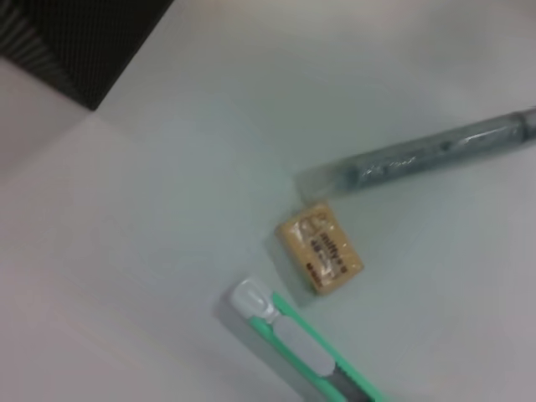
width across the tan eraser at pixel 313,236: 2 centimetres
